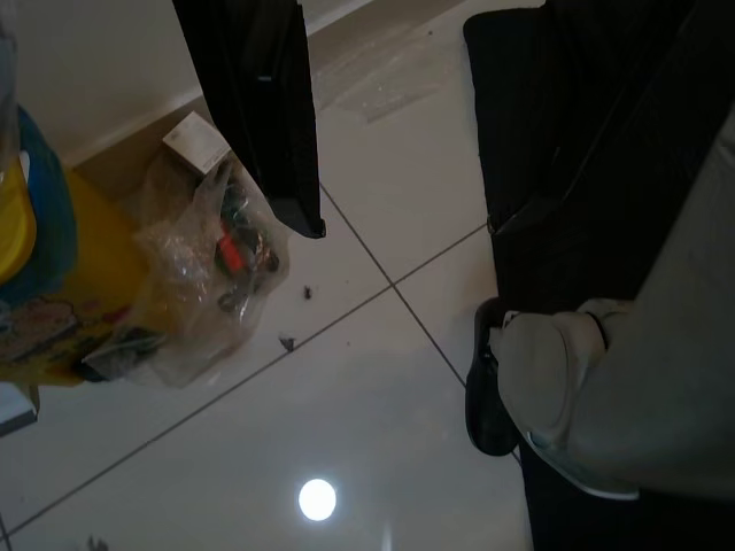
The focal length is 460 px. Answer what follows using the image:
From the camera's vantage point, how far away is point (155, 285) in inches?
18.29

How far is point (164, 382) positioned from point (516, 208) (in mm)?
544

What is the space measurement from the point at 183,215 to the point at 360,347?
0.26 m

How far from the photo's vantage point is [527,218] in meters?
0.10

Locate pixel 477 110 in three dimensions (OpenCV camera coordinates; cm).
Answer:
(15.5, -24.7, 65.0)

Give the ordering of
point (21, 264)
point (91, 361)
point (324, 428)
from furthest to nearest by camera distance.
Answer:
1. point (324, 428)
2. point (91, 361)
3. point (21, 264)

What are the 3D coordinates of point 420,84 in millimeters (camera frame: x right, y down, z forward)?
(76, -289, 659)

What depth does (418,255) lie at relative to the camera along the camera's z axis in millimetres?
616

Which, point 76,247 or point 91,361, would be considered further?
point 91,361

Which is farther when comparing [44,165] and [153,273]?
[153,273]

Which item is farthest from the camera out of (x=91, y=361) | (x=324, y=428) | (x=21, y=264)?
(x=324, y=428)

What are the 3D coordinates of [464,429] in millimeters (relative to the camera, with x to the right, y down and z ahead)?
(118, 181, 562)

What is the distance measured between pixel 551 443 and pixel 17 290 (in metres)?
0.35

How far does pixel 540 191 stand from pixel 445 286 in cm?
52.4

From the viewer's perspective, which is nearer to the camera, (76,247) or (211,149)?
(76,247)

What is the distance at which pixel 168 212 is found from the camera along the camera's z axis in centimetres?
50.2

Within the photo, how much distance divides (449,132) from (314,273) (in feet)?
0.92

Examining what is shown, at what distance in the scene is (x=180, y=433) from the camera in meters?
0.54

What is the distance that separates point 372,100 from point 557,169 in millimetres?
621

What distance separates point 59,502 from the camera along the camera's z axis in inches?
20.53

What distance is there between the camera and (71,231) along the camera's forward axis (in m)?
0.34

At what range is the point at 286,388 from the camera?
557mm

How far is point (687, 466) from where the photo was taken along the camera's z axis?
0.11m
